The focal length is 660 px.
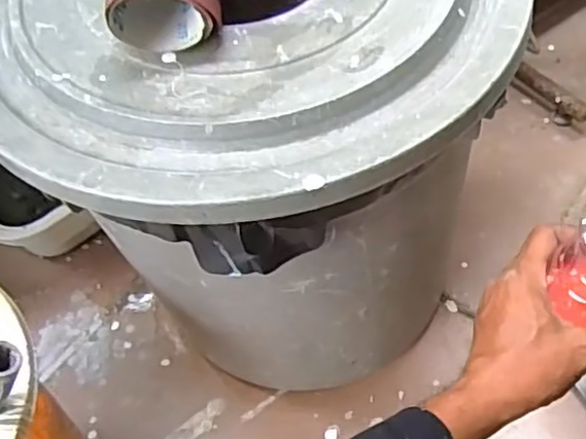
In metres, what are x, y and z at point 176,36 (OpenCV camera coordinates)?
(-0.073, -0.118, 0.451)

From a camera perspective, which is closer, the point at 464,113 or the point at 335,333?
the point at 464,113

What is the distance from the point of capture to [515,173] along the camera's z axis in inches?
34.71

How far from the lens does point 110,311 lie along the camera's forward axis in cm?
83.6

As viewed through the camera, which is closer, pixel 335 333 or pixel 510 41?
pixel 510 41

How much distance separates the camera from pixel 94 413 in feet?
2.508

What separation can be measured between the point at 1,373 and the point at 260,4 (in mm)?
309

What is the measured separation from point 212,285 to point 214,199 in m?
0.162

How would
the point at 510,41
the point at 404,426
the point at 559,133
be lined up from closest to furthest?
1. the point at 404,426
2. the point at 510,41
3. the point at 559,133

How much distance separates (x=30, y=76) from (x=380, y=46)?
0.755 feet

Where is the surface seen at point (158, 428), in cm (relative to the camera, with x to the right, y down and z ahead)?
(-14.5, 23.0, 74.1)

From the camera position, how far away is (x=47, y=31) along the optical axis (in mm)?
485

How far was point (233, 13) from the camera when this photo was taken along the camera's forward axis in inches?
19.49

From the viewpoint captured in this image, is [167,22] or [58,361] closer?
[167,22]

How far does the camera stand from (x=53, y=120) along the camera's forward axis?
0.452 metres

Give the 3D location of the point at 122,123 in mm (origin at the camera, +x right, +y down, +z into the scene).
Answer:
(-104, -59, 436)

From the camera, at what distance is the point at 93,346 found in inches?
31.91

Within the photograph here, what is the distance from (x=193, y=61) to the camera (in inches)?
17.59

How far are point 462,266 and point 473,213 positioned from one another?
0.287 feet

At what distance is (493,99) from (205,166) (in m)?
0.191

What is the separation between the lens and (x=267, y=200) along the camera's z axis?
38.8 centimetres

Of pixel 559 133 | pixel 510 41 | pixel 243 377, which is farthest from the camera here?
pixel 559 133

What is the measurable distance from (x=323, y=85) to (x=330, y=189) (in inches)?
2.84
